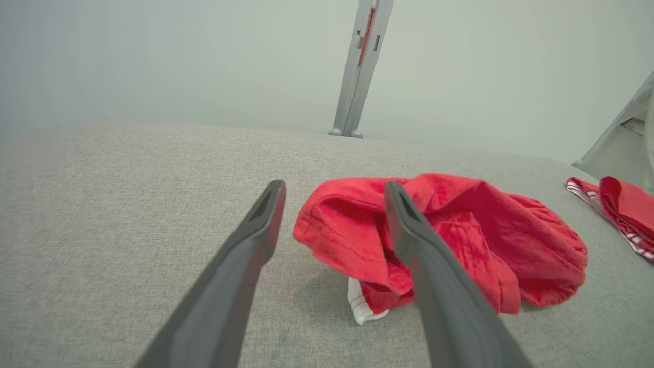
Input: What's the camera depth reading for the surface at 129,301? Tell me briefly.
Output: Maybe 16.6 centimeters.
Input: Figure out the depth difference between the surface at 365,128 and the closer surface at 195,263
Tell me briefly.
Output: The surface at 365,128 is 55.9 centimeters farther back.
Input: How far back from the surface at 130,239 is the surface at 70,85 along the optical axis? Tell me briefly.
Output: Something like 36.4 centimeters.
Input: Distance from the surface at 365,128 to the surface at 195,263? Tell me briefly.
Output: About 63.7 centimeters apart.
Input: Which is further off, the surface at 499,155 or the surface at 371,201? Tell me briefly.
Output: The surface at 499,155, I'd say.
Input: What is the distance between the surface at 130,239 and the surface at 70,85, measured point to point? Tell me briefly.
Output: Roughly 63.9 centimeters.
